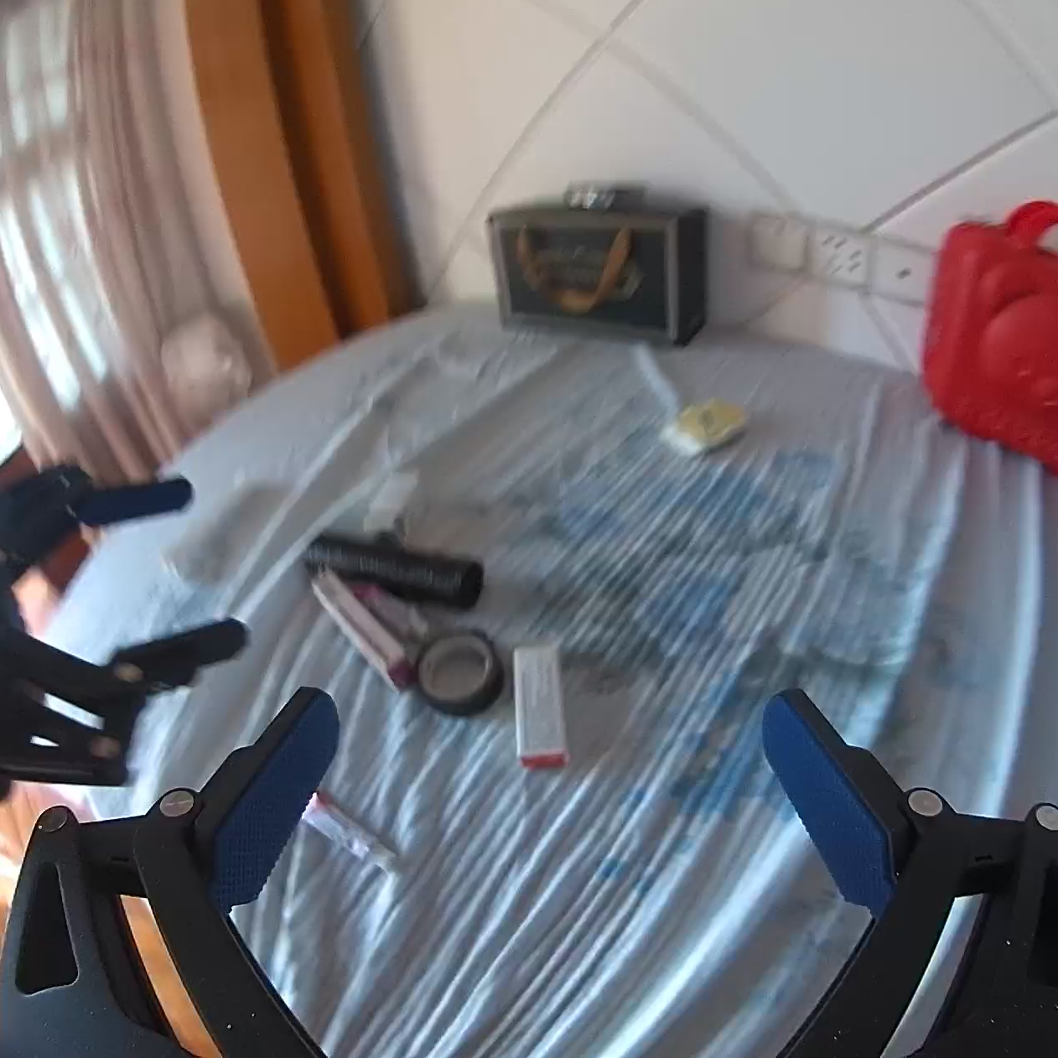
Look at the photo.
If you kept only the pixel columns with index below width / 2, would the silver-pink tube seen at x=365, y=631 still be visible?
=> Yes.
Were the black ribbed cylinder seen at x=395, y=568 and the yellow pack seen at x=709, y=426 swapped, would the camera then see the yellow pack seen at x=709, y=426 to the left or right of the black ribbed cylinder seen at x=395, y=568?
=> Left.
Copying the photo's arrangement of the red-white packet seen at x=349, y=832 and the yellow pack seen at x=709, y=426 onto a shelf, which side would the yellow pack seen at x=709, y=426 occupy, right or left?
=> Right.
